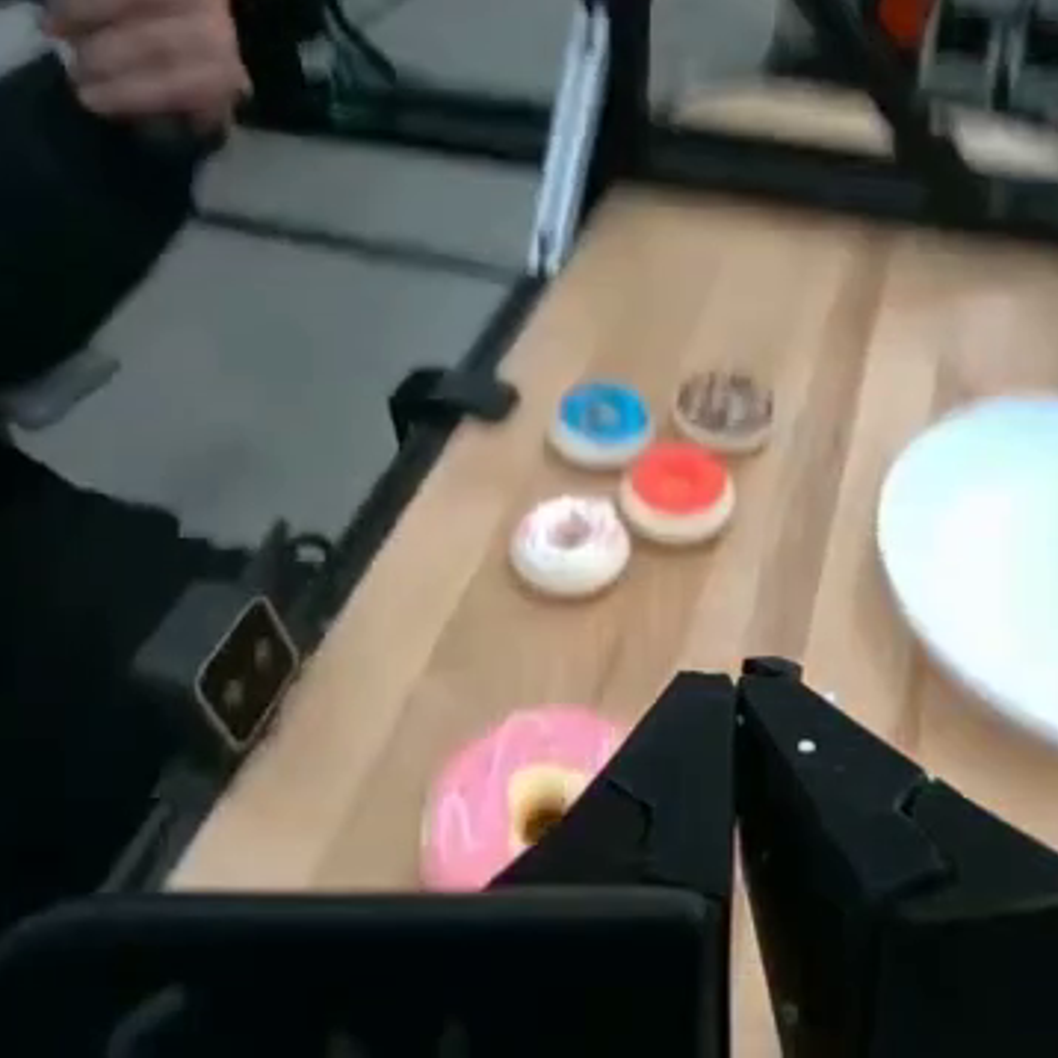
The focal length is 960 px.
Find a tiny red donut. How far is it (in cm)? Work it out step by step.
Location: (675, 477)
Endpoints: (628, 478), (728, 478)
Apparent size = 728 - 628 = 100 px
Actual size ≈ 4.3 cm
Depth = focal length · actual size / apparent size = 960 · 4.3 / 100 = 41.3 cm
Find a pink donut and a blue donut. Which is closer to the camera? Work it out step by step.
Pink donut: at (509, 781), depth ≈ 30.0 cm
Blue donut: at (604, 406), depth ≈ 44.4 cm
Comparison: 30.0 < 44.4
Closer to the camera: pink donut
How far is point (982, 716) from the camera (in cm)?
35.0
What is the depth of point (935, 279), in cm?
55.2
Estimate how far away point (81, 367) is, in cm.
66.8
